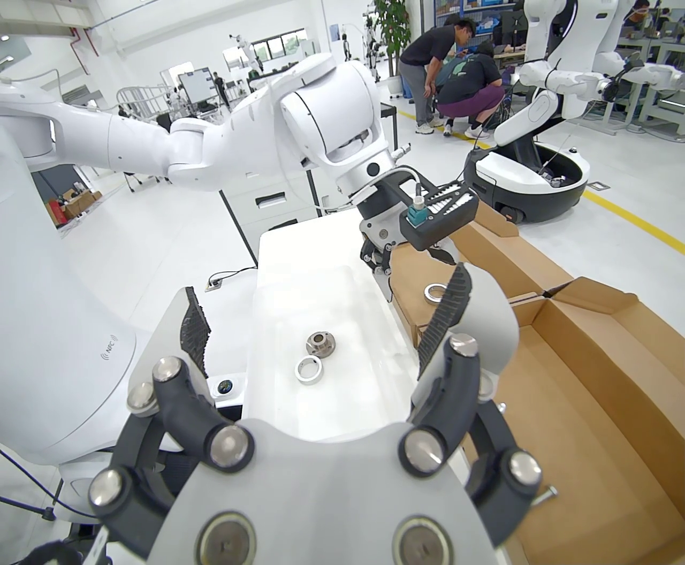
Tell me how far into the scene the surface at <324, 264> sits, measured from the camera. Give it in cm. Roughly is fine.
68

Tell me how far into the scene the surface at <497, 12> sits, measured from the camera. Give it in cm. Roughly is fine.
350

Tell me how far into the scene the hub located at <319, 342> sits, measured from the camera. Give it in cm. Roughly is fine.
49

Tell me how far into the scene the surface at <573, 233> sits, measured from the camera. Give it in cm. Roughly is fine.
149

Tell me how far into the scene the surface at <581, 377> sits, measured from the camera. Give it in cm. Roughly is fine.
34

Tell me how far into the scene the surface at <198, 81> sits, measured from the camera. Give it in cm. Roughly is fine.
479

